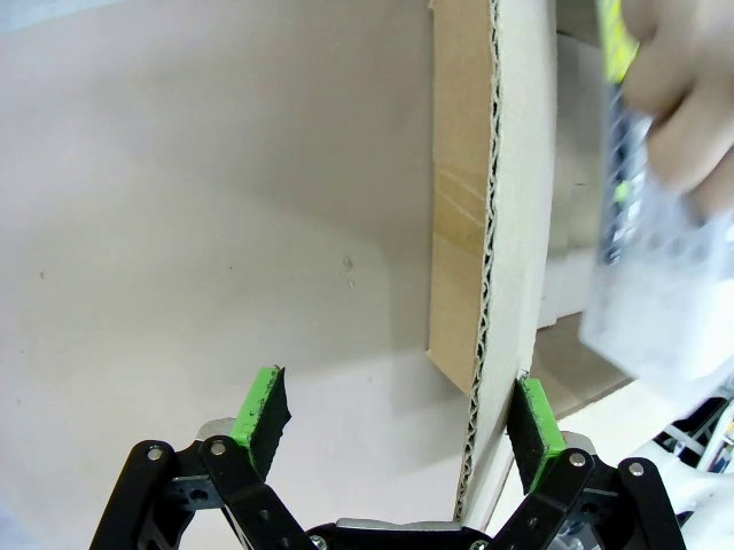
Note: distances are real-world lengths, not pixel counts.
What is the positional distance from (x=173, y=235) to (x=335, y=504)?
0.871 feet

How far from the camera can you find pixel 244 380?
26.2 centimetres

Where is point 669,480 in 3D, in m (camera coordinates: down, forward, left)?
(0.397, 0.602, -0.601)

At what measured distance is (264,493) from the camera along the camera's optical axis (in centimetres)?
8.2

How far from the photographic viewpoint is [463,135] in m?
0.224

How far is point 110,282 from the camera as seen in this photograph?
0.210m

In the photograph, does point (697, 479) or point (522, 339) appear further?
point (697, 479)

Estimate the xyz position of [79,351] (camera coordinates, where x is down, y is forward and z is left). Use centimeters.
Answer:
(4.3, 21.3, 17.9)

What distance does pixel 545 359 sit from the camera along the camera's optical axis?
0.311 m

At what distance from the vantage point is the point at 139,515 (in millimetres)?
74

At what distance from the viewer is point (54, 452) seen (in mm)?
222

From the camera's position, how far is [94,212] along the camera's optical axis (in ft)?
0.639

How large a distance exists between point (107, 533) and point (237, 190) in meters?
0.190

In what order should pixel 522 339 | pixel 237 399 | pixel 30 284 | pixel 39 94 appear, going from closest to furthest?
pixel 522 339 < pixel 39 94 < pixel 30 284 < pixel 237 399

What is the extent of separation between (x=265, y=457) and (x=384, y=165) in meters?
0.188

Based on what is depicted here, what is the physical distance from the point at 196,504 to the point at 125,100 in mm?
199

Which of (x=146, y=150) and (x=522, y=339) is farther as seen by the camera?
(x=146, y=150)
